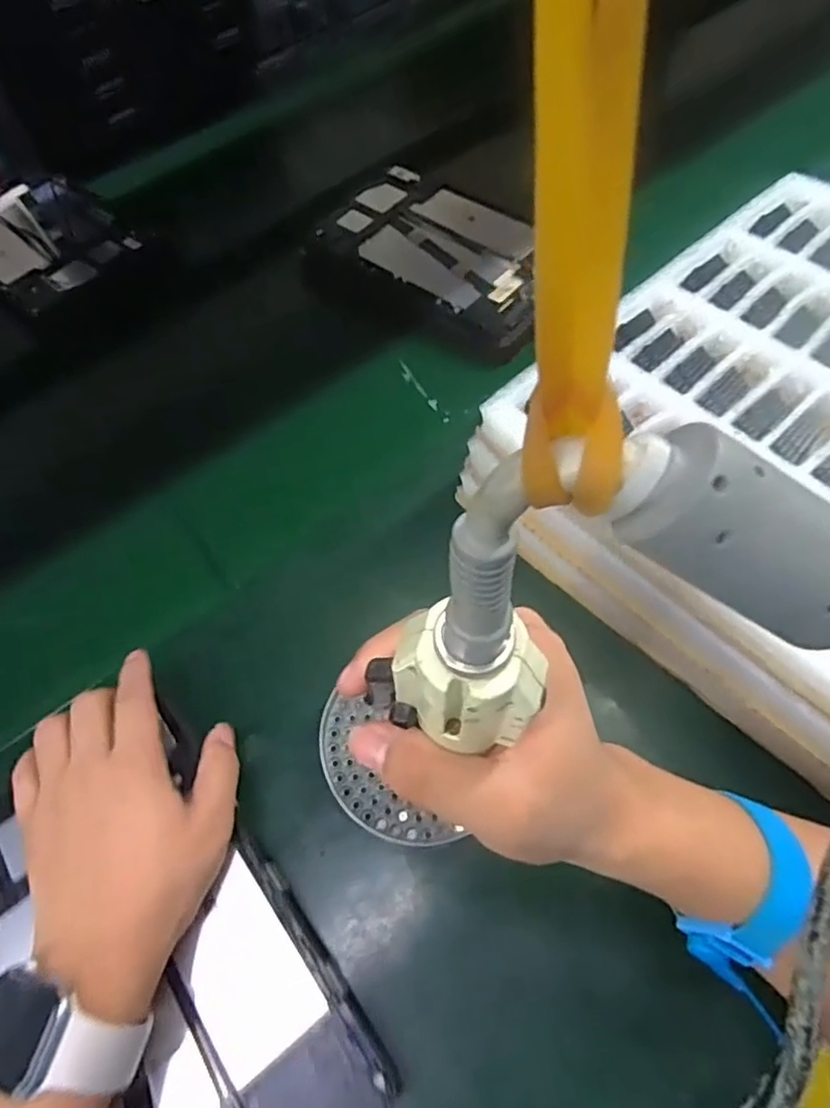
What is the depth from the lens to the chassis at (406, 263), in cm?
58.6
